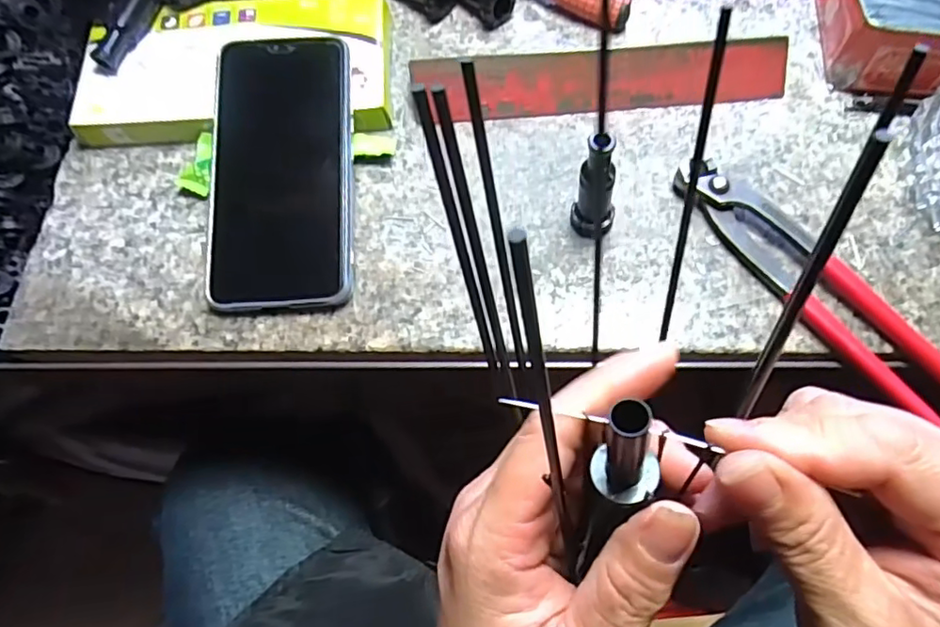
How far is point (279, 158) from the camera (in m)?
0.325
